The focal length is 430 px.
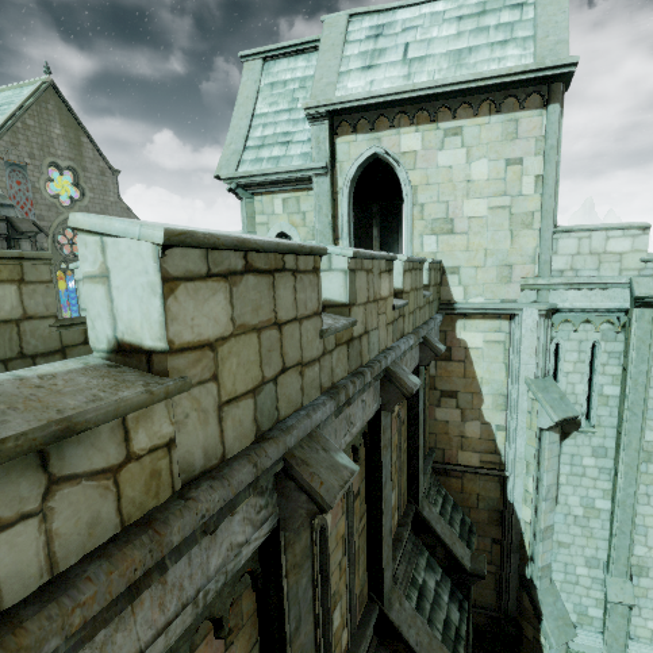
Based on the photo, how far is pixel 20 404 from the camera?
73.6 inches

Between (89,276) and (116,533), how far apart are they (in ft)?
4.54

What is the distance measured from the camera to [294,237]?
1393 centimetres

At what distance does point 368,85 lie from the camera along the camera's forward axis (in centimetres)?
1204

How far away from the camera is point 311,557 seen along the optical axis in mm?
4073

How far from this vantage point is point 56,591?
1.68m

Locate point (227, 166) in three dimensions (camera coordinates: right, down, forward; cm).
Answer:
(-306, -497, 1410)

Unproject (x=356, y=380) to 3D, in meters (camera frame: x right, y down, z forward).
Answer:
(0.35, 0.63, 4.89)

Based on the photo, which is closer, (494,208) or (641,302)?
(641,302)

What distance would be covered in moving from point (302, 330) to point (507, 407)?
394 inches

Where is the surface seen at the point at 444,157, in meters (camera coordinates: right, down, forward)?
(3.25, -4.59, 11.98)

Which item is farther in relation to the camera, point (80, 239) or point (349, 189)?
point (349, 189)

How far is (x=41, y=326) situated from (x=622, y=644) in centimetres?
1557

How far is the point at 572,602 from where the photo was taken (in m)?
11.9

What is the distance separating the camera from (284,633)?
11.8 ft

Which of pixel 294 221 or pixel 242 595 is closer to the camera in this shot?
pixel 242 595

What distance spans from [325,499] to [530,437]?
10155 mm

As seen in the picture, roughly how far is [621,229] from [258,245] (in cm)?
1094

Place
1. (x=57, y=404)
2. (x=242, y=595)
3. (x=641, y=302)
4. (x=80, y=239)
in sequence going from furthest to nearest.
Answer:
(x=641, y=302), (x=242, y=595), (x=80, y=239), (x=57, y=404)

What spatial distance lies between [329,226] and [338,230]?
16.4 inches

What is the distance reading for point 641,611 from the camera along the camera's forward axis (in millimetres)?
11199

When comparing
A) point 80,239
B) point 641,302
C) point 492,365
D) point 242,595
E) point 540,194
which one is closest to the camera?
point 80,239

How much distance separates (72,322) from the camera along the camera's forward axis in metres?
5.61
